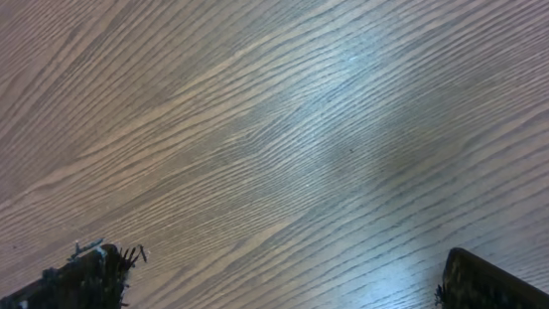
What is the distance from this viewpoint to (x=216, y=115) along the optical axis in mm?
319

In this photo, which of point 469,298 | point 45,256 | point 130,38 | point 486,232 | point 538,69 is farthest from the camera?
point 45,256

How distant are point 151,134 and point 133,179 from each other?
5.5 cm

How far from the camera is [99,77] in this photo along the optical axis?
1.154 ft

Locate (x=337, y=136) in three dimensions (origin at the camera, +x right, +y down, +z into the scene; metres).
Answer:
(0.057, -0.016, 0.288)

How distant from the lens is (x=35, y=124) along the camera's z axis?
15.19 inches

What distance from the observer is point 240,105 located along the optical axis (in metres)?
0.310

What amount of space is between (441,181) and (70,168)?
15.44 inches

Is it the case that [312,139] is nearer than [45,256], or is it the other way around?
[312,139]

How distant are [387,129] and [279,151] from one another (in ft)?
0.328

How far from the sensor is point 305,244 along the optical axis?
311mm

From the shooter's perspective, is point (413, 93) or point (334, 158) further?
point (334, 158)

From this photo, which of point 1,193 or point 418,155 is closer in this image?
point 418,155

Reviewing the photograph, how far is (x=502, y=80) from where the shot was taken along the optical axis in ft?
0.802

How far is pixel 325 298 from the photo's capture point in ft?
1.028

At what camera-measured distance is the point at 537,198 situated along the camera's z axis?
248 mm

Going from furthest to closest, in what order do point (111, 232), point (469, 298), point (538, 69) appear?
point (111, 232), point (538, 69), point (469, 298)

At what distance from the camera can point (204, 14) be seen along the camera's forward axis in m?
0.308

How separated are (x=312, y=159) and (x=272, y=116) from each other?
0.179ft

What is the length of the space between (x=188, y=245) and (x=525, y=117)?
1.095 feet

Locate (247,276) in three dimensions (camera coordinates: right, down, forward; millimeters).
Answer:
(-27, 125, 334)

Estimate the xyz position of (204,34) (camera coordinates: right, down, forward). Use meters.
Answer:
(-0.068, -0.116, 0.311)

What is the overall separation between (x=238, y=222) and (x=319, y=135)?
0.393 ft
